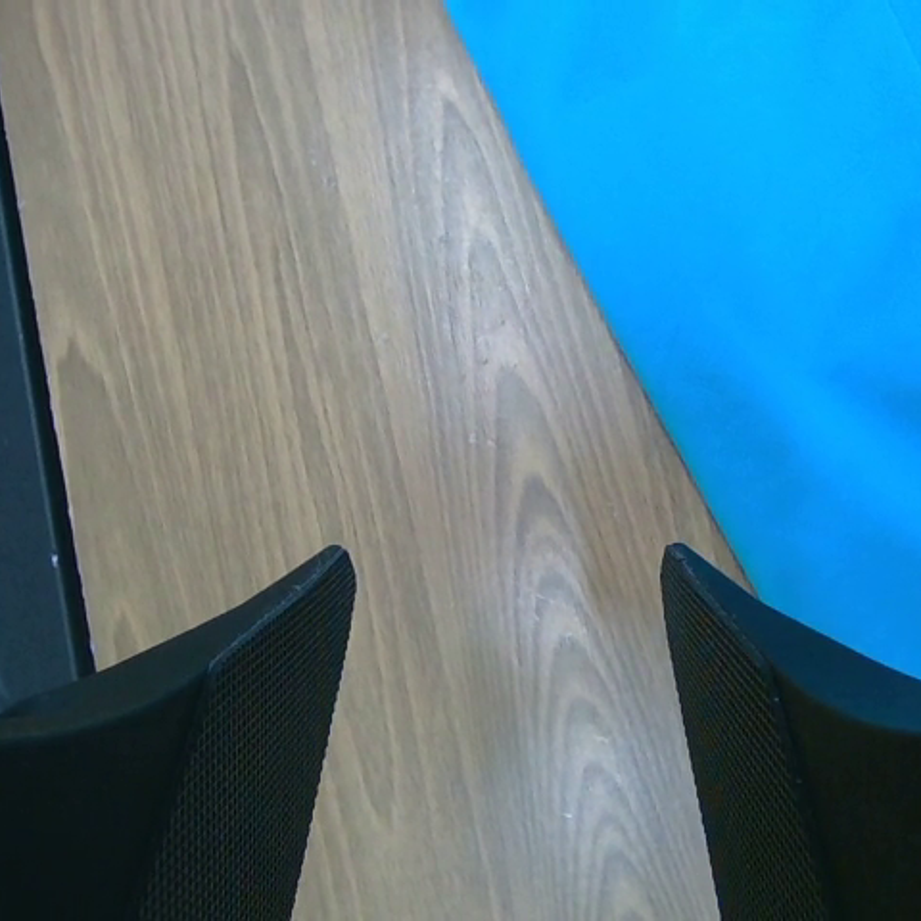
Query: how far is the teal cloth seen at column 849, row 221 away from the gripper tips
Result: 5.5 in.
